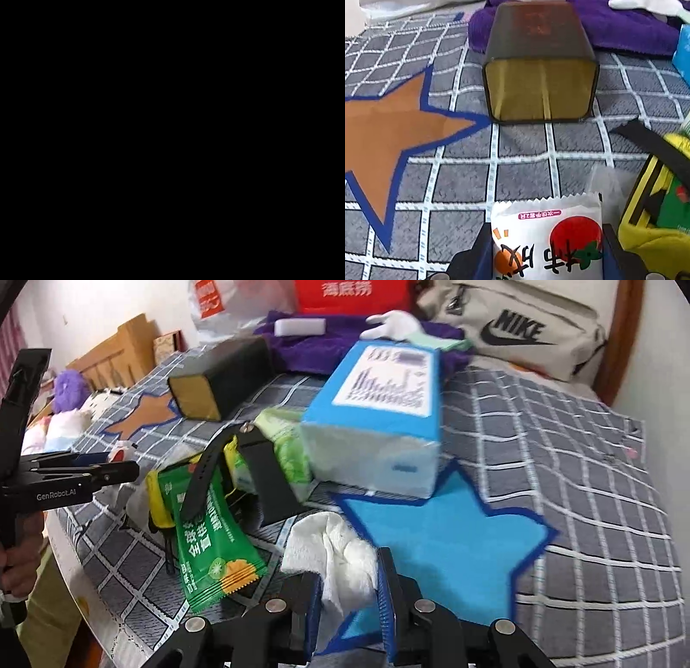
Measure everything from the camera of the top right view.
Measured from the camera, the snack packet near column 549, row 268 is nine centimetres away.
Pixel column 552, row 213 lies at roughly ten centimetres from the camera.
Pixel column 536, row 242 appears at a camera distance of ten centimetres.
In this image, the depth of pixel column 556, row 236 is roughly ten centimetres.
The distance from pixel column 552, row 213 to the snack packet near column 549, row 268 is two centimetres.
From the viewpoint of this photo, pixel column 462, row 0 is thirty-nine centimetres away.
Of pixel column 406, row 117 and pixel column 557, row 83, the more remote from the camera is pixel column 406, row 117.
